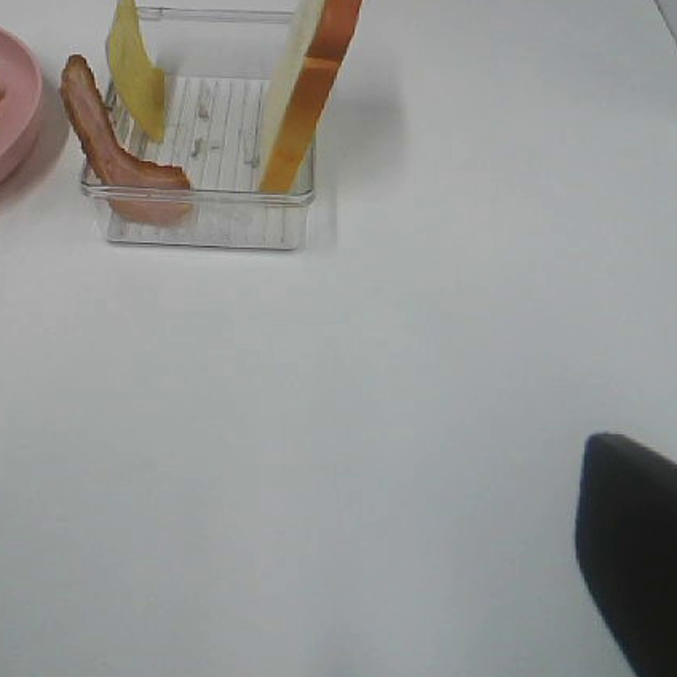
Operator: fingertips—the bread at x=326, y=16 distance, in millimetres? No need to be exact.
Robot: 346
